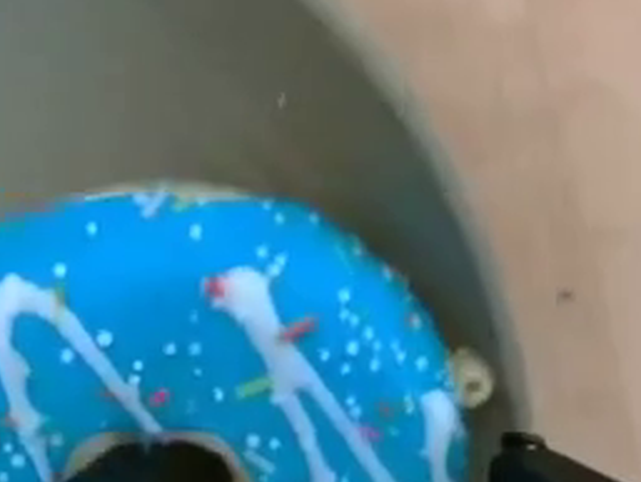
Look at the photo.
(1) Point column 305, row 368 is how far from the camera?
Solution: 10.0 centimetres
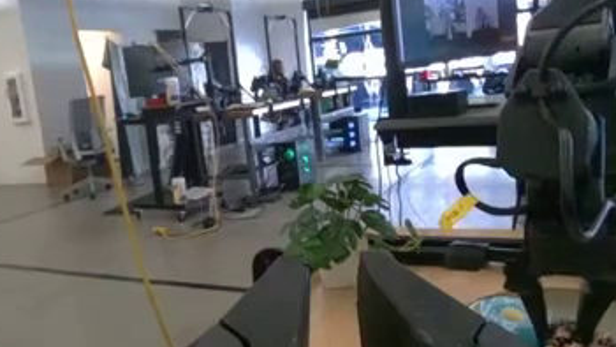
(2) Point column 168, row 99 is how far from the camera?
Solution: 454.7 centimetres
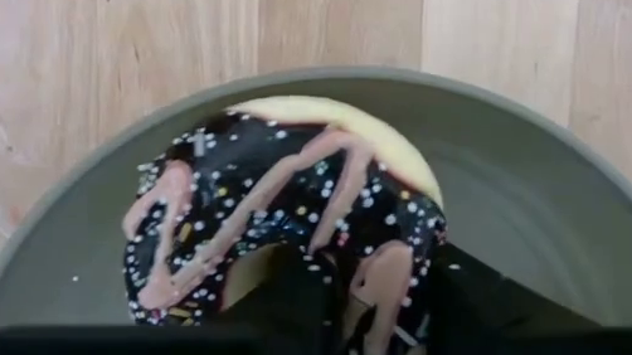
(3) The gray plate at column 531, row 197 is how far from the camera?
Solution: 12.5 centimetres
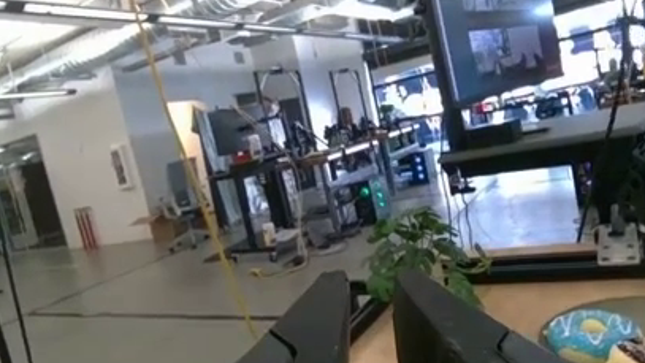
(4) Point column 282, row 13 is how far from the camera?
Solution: 553.6 centimetres
